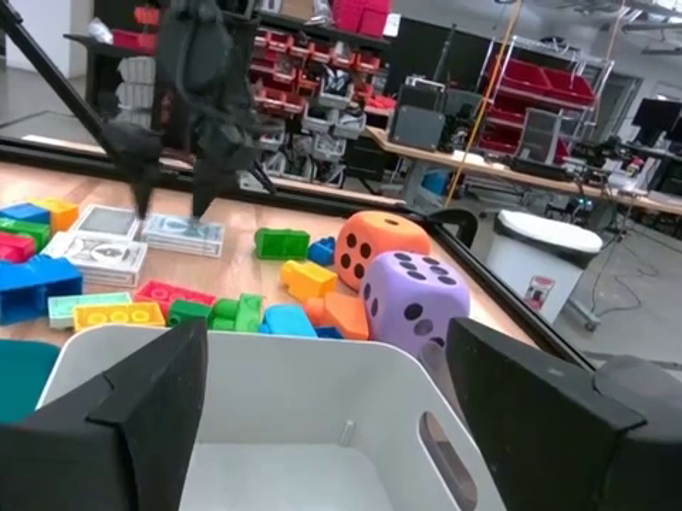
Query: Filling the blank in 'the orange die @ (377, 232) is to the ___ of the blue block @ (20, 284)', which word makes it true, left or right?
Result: Right.
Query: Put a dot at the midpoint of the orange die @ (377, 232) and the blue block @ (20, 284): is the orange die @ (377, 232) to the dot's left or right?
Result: Right.
